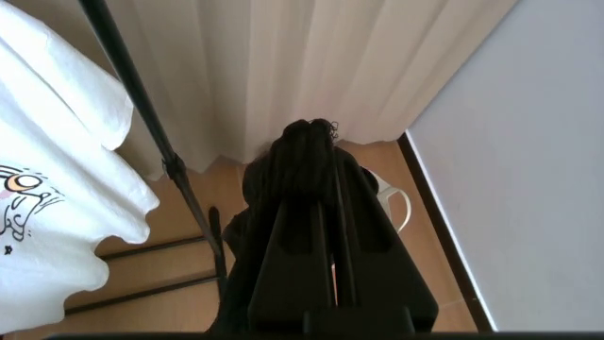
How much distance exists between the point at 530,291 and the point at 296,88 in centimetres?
104.0

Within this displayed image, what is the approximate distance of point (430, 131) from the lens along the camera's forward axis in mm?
1438

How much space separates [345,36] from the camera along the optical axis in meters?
0.896

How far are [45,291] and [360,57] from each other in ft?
3.405

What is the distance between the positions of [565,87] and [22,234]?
4.350ft

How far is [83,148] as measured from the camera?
0.536 metres

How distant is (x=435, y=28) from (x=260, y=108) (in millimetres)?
631

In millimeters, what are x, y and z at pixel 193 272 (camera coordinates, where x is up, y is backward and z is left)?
(-402, -1192, 417)

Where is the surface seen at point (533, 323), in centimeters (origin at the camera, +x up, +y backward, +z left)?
(-51.8, -101.7, -78.4)

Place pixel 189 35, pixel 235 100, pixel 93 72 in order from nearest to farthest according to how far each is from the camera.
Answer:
pixel 93 72 < pixel 189 35 < pixel 235 100

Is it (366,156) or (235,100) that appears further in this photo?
(366,156)

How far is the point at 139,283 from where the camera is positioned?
1150mm

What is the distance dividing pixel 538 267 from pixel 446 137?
597 mm

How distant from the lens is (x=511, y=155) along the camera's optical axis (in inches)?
40.72

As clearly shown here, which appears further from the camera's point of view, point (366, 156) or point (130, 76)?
point (366, 156)

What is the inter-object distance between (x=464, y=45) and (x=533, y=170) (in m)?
0.478

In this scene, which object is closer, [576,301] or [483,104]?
[576,301]

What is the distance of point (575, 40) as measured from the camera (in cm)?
82.2

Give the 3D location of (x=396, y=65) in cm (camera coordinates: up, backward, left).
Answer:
(36.7, -107.6, -33.9)

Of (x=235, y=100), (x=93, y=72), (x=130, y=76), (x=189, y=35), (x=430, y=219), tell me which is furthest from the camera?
(x=430, y=219)

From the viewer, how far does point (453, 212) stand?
1326 millimetres

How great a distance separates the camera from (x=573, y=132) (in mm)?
841

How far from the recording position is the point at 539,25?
0.909 meters
